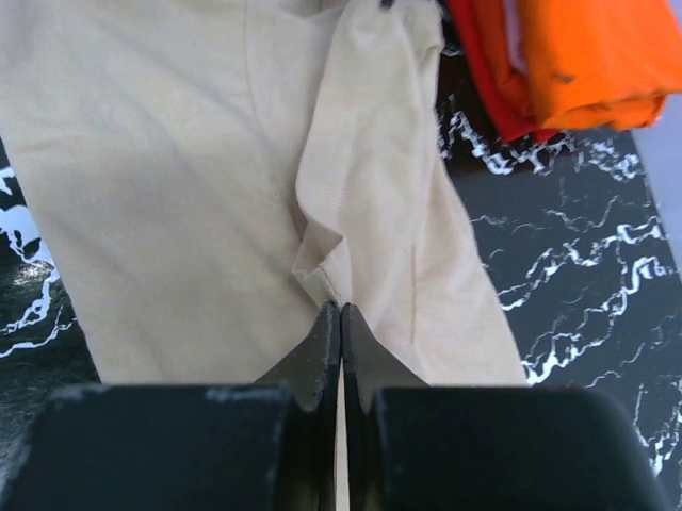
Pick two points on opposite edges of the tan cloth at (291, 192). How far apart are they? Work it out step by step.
Real size: about 21.1 cm
Opposite edges: (25, 192), (453, 192)
Apparent size = 453 - 25 = 428 px
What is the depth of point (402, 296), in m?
0.226
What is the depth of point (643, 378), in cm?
36.7
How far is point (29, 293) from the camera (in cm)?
14.6
